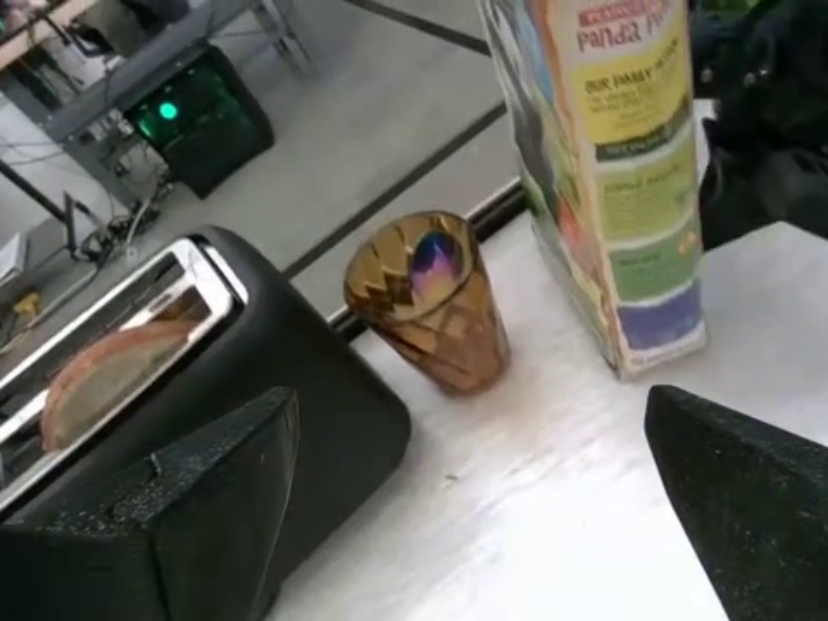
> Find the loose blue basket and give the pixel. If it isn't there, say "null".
null
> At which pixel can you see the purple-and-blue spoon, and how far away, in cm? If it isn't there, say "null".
column 433, row 264, 34 cm
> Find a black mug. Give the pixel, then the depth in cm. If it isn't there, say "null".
null
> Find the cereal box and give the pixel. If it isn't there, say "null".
column 651, row 294
